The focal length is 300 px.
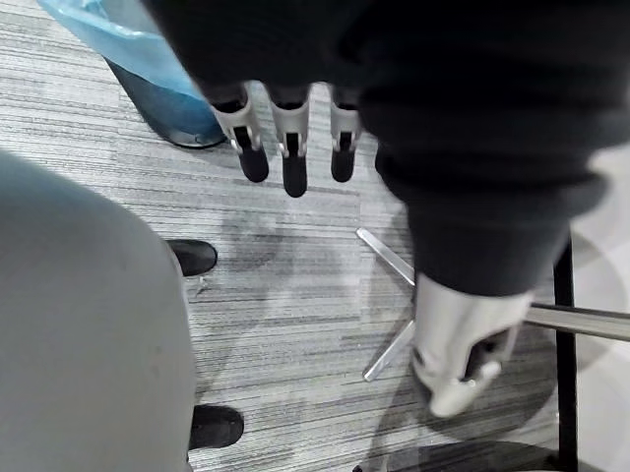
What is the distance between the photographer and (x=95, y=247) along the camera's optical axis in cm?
13.2

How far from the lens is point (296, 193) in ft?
0.593

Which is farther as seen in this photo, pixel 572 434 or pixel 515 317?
pixel 572 434

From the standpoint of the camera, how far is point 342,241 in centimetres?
63.4

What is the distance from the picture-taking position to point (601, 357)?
2.347 ft

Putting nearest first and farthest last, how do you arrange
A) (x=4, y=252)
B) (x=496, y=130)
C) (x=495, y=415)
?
1. (x=496, y=130)
2. (x=4, y=252)
3. (x=495, y=415)

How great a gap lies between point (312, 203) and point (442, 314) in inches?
22.12

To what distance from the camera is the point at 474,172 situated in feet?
0.164

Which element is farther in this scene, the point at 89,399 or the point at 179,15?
the point at 89,399

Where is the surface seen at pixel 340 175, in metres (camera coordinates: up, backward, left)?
(0.043, -0.188, -0.010)

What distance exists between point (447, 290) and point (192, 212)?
21.28 inches

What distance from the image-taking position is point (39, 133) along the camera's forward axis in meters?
0.462

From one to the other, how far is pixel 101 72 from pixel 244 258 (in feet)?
1.277

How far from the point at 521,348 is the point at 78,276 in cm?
94.8

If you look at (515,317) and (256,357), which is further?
(256,357)

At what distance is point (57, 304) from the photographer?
10.9cm

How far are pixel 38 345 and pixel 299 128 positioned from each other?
0.430 feet

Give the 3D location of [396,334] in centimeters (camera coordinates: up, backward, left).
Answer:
(-20.3, -66.5, -16.2)

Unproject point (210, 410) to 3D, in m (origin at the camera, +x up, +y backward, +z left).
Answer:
(-0.291, -0.521, 0.199)

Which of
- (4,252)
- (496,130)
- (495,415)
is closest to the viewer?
(496,130)

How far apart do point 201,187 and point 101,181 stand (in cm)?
15.0

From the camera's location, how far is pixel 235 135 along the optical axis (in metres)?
0.138

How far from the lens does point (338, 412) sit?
605 millimetres
